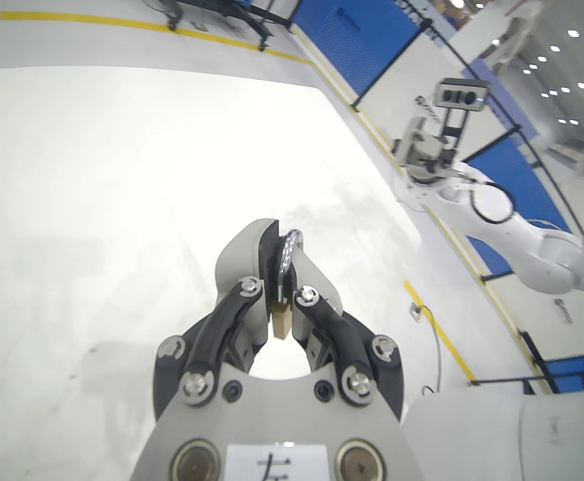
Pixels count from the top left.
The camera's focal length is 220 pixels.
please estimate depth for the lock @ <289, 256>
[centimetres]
Approximately 11.5 centimetres
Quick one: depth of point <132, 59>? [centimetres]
Approximately 119.3 centimetres
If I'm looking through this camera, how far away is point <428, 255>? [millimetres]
Approximately 2484 millimetres
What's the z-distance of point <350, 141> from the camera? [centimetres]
Approximately 66.8 centimetres
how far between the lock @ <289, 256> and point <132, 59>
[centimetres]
Approximately 177.2 centimetres
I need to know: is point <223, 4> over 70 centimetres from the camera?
Yes
